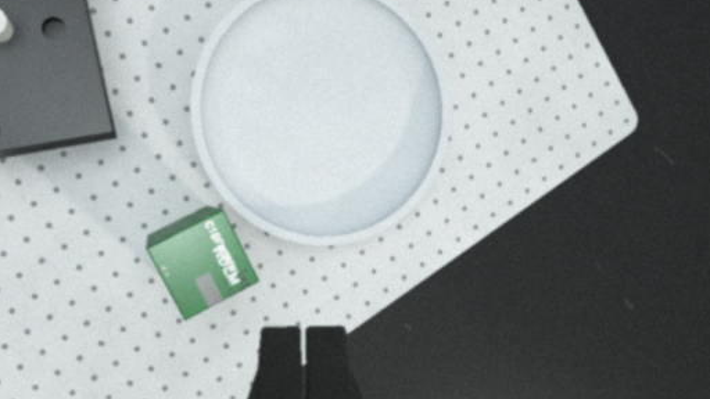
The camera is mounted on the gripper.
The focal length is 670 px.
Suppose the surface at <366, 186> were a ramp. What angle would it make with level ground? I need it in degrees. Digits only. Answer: 0
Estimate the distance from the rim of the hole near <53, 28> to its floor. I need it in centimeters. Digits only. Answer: 0.8
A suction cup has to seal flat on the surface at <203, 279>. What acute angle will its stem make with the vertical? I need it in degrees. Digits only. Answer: 0
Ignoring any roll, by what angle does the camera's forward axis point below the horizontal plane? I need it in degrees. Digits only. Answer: 73
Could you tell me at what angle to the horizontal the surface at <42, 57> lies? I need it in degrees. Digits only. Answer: 0
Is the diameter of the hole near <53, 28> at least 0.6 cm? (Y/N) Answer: Y
